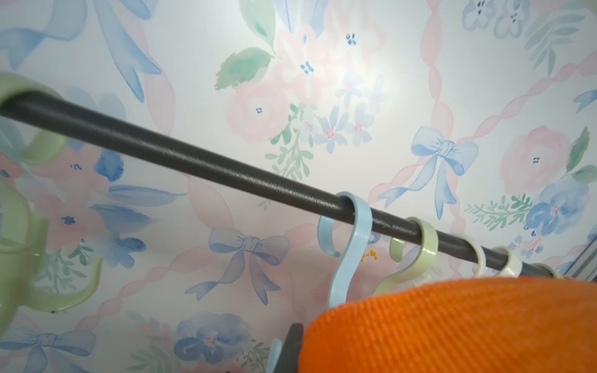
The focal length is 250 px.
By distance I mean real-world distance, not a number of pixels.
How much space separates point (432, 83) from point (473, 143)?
0.476 ft

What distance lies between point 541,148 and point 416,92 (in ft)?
1.00

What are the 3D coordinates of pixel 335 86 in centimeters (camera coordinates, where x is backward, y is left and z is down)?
(-37.6, -5.7, -14.1)

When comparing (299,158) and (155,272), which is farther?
(155,272)

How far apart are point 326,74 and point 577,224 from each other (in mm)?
692

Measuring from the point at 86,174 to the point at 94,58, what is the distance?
0.479 feet

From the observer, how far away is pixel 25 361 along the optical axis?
45.6cm

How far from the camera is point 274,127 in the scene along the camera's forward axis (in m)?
0.38

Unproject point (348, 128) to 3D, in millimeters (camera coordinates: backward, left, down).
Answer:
(-402, -83, -89)

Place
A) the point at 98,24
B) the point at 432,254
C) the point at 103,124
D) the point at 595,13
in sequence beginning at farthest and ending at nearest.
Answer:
the point at 595,13 → the point at 98,24 → the point at 432,254 → the point at 103,124

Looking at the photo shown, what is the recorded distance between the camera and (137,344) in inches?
19.06

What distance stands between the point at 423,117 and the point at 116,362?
0.72 m

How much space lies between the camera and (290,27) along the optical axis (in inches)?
13.31

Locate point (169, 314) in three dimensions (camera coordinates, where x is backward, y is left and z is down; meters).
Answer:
(-0.473, 0.241, 0.227)

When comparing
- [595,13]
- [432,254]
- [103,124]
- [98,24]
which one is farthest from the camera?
[595,13]

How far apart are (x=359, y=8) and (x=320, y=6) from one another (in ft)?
0.18

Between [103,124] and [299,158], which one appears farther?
[299,158]

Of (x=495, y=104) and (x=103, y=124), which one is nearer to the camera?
(x=103, y=124)

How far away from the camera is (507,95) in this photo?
0.42m

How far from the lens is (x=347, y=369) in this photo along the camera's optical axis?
66 millimetres

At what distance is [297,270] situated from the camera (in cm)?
48.7

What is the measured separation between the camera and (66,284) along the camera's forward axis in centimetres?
41.8

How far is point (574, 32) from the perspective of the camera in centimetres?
39.9
